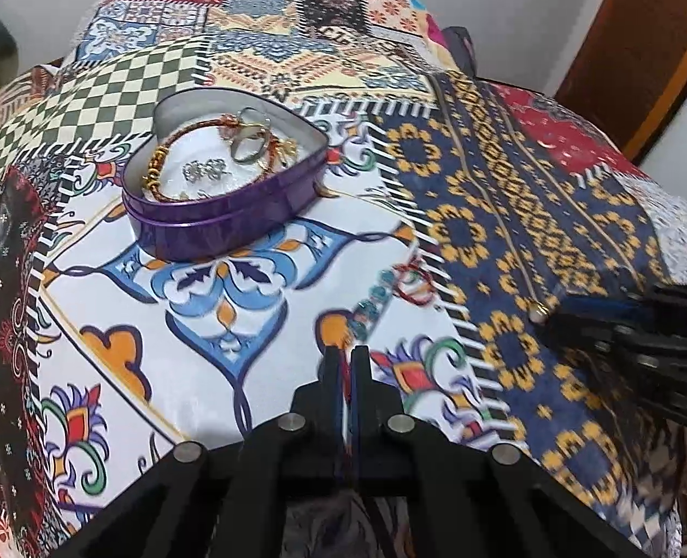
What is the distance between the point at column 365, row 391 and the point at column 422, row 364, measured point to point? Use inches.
1.9 in.
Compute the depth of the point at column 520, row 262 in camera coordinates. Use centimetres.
18.4 cm.
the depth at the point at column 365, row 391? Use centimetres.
9.4 cm.
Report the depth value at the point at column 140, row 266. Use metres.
0.129 m.
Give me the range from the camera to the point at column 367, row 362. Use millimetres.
108 mm.
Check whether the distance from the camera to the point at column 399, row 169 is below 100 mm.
No.
